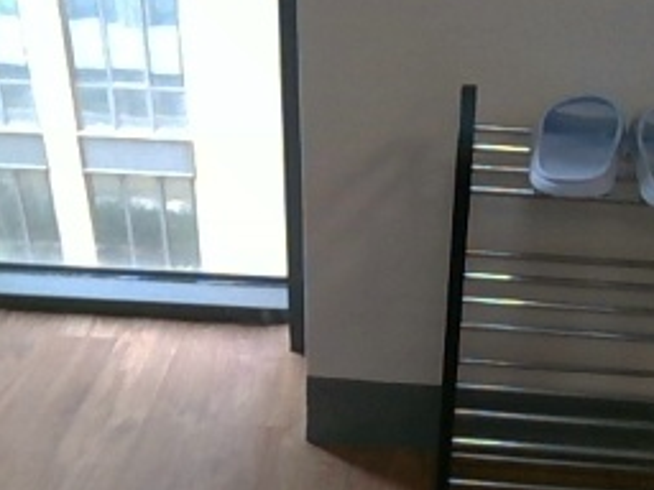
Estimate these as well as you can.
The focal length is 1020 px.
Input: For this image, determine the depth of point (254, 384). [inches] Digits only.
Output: 62.0
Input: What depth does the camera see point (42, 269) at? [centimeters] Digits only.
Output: 190.3
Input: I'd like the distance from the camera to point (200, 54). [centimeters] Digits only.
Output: 168.6
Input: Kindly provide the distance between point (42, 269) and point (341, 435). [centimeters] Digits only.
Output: 76.6
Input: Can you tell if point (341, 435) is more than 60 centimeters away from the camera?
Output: yes
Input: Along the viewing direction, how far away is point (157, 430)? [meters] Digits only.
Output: 1.463
